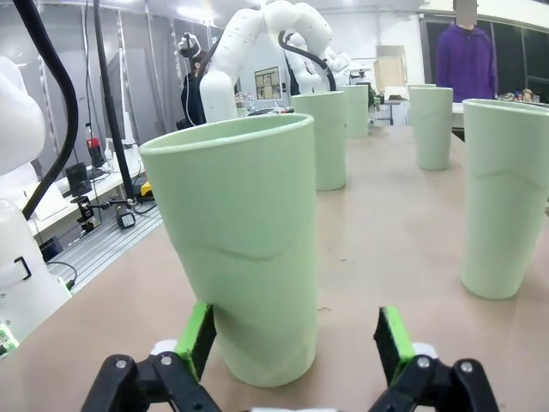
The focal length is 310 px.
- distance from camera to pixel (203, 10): 382 centimeters
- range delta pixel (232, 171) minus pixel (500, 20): -327 centimeters
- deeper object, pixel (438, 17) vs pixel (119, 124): Pixel (438, 17)
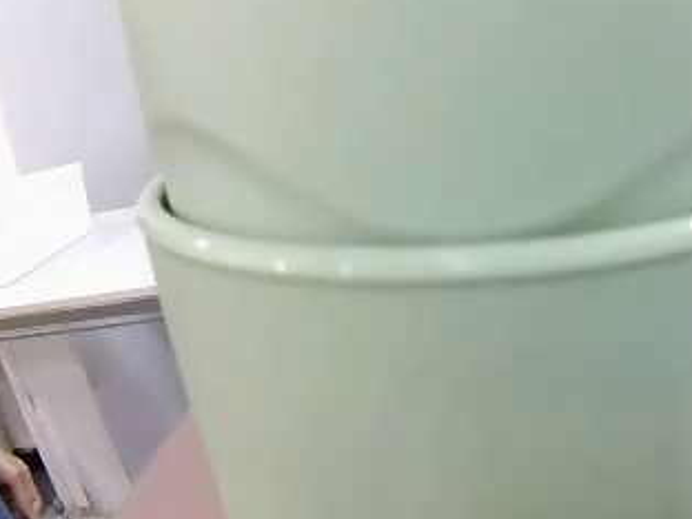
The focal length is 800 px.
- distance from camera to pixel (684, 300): 7 centimeters
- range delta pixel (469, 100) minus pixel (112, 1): -239 centimeters
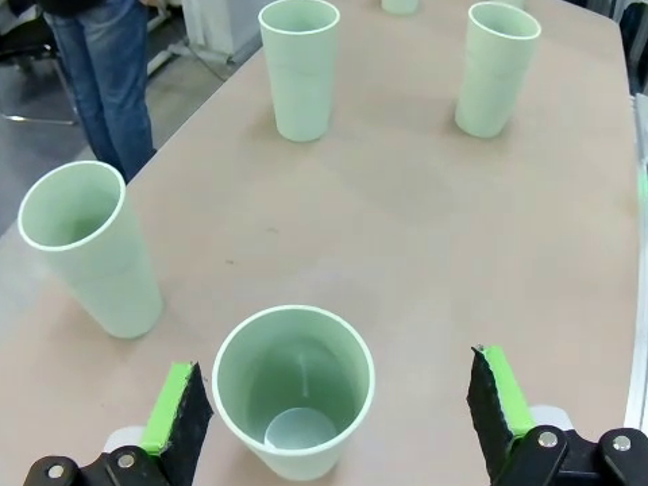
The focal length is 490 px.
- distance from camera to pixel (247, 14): 226 centimeters
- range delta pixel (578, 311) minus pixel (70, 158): -143 centimeters
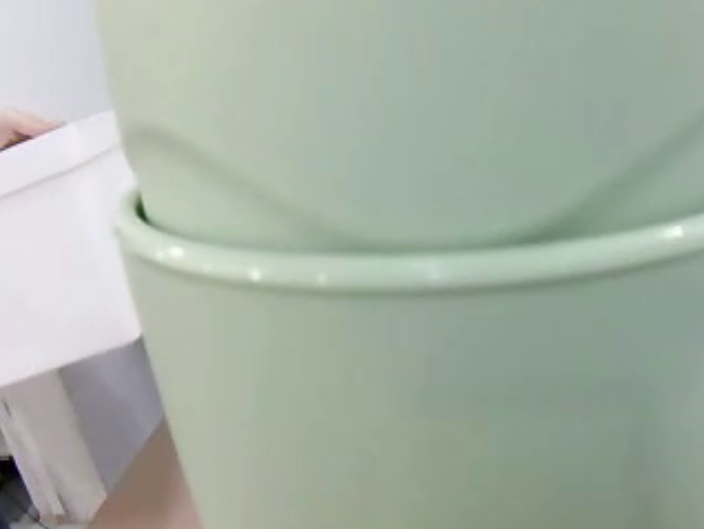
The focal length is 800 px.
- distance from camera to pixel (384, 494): 7 centimeters
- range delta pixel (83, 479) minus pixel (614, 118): 209 centimeters
